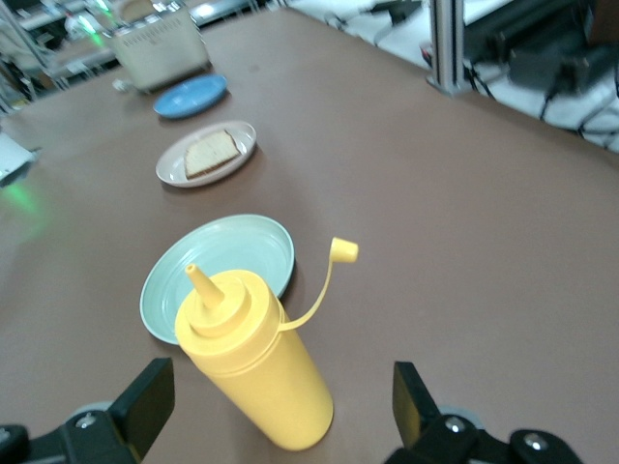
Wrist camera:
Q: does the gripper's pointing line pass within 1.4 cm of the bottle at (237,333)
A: No
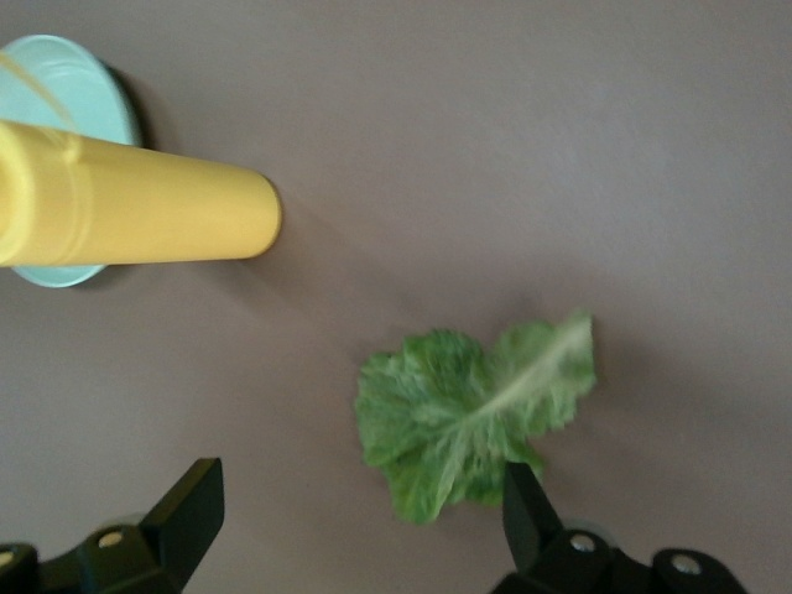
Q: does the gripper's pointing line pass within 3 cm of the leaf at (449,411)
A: No
